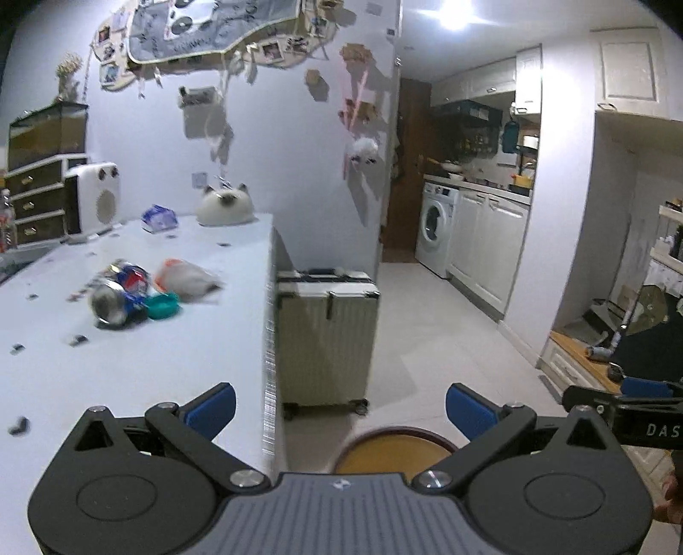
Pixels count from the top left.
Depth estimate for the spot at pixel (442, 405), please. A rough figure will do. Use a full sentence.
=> In this image, the depth of the spot at pixel (442, 405) is roughly 133 centimeters.
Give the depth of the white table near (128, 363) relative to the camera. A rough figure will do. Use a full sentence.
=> The white table near (128, 363) is at a depth of 29 centimeters.
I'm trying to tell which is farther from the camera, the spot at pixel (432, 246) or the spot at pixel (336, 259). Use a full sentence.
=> Comparing the spot at pixel (432, 246) with the spot at pixel (336, 259), the object at greater depth is the spot at pixel (432, 246).
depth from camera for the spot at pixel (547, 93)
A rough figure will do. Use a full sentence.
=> Measured from the camera, the spot at pixel (547, 93) is 124 centimeters away.
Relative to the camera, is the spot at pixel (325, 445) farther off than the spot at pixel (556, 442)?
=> Yes
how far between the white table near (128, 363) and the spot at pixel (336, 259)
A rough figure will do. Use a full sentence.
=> Going straight from the white table near (128, 363) to the spot at pixel (336, 259) covers 98 centimeters.
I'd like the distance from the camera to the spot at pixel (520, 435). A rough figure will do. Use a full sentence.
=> The spot at pixel (520, 435) is at a depth of 8 centimeters.
